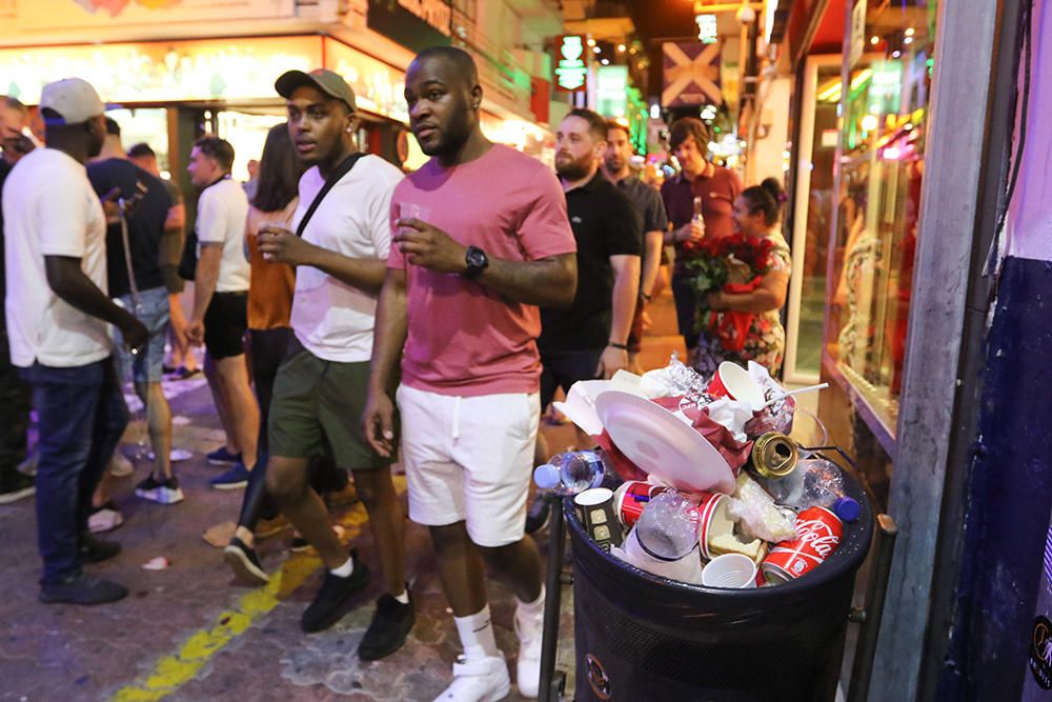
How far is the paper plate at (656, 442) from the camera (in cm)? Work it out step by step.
Endpoints: (596, 398), (731, 493)
Real size ≈ 37.1 cm
Size in the image = √((731 - 596)² + (493 - 398)²) = 165 px
Focal length ≈ 760 px
Distance = focal length · real size / size in the image = 760 · 37.1 / 165 = 170.9 cm
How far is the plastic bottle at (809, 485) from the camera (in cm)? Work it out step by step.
Endpoints: (757, 481), (859, 503)
Real size ≈ 25.2 cm
Size in the image = √((859 - 757)² + (503 - 481)²) = 104 px
Distance = focal length · real size / size in the image = 760 · 25.2 / 104 = 184.2 cm
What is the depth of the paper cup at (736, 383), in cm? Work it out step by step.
Endpoints: (709, 383), (765, 402)
Real size ≈ 15.4 cm
Size in the image = √((765 - 709)² + (402 - 383)²) = 59 px
Distance = focal length · real size / size in the image = 760 · 15.4 / 59 = 198.4 cm
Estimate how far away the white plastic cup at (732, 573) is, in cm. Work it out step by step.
Endpoints: (701, 571), (757, 571)
Real size ≈ 11.5 cm
Size in the image = 757 - 701 = 56 px
Distance = focal length · real size / size in the image = 760 · 11.5 / 56 = 156.1 cm
